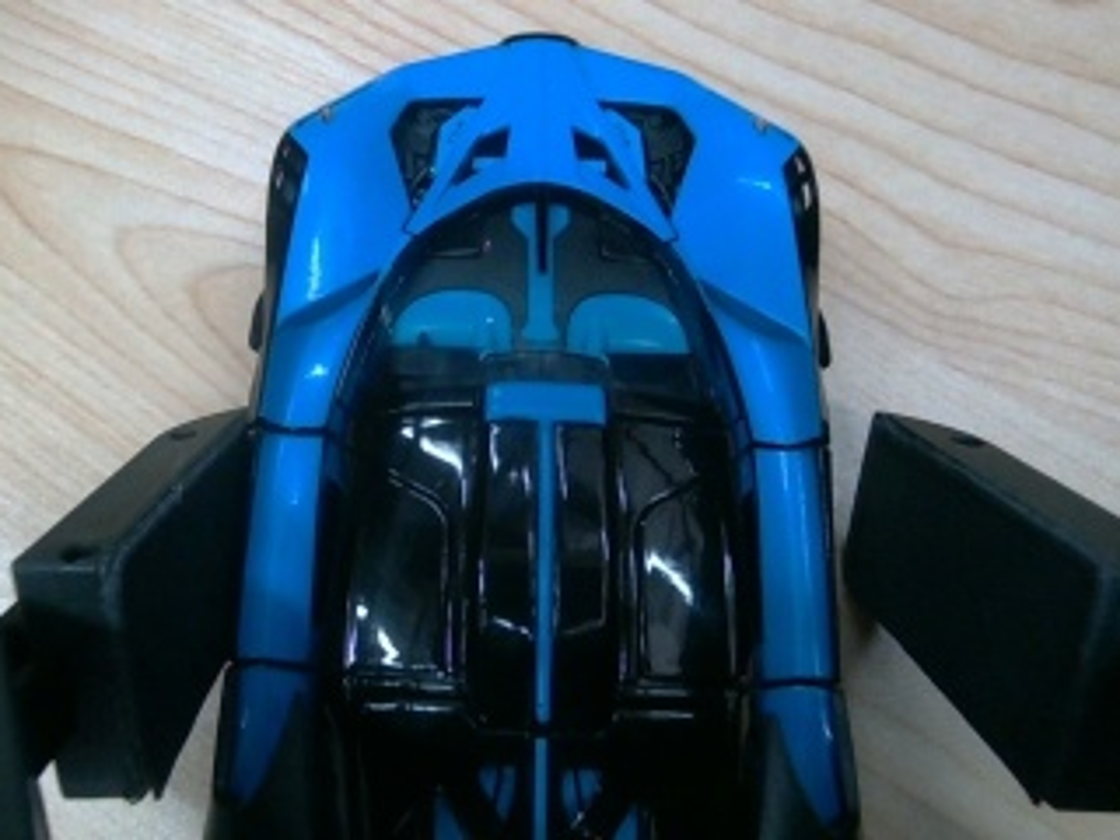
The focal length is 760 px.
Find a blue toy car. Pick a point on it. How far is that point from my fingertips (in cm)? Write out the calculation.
Where the fingertips would meet: pixel (541, 463), depth ≈ 11.2 cm
Blue toy car: pixel (537, 666), depth ≈ 6.7 cm
Ahead = object depth - fingertip depth = 6.7 - 11.2 = -4.5 cm
Right of the fingertips ≈ -0.4 cm
Down from the fingertips ≈ 1.5 cm
Distance = √(ahead² + right² + down²) = √((-4.5)² + (-0.4)² + 1.5²) = 4.8 cm
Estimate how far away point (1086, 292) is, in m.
0.114
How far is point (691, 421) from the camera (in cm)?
7.6
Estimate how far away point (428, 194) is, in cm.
8.2
